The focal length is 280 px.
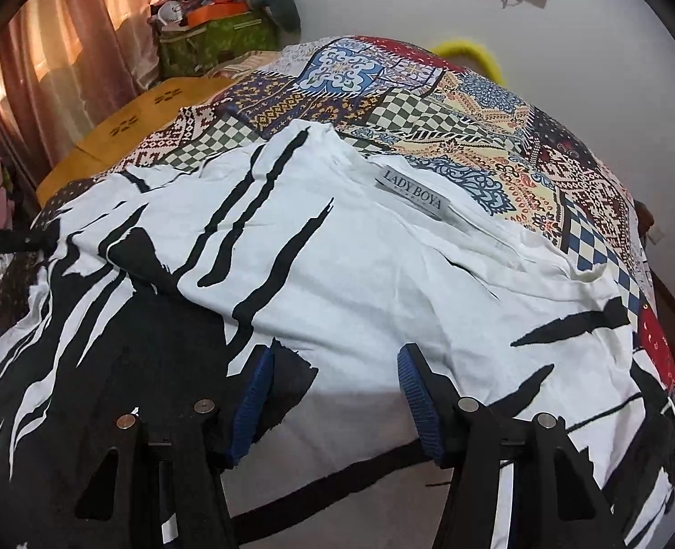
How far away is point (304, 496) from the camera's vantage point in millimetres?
81

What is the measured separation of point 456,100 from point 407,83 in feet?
0.278

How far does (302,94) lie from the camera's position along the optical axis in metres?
0.380

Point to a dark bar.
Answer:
(12, 244)

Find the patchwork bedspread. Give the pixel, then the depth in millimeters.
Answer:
(455, 102), 357 millimeters

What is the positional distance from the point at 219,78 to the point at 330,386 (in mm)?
749

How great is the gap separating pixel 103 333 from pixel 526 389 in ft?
0.704

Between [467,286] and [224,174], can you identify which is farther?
[224,174]

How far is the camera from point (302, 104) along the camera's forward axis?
14.59 inches

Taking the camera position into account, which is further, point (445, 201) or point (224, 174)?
point (224, 174)

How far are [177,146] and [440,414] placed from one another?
416 millimetres

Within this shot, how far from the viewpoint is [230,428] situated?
2.55 inches

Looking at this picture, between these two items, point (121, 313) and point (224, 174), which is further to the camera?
point (224, 174)

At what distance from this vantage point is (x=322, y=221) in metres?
0.139

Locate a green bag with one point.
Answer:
[216, 44]

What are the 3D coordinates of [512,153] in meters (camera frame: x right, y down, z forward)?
(0.174, -0.122, 0.219)

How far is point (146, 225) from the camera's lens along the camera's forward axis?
145 mm

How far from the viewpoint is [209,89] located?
19.21 inches

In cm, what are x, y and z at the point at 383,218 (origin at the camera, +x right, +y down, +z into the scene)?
(2.3, -2.8, 13.7)

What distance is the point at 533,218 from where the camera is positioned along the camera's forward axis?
158mm
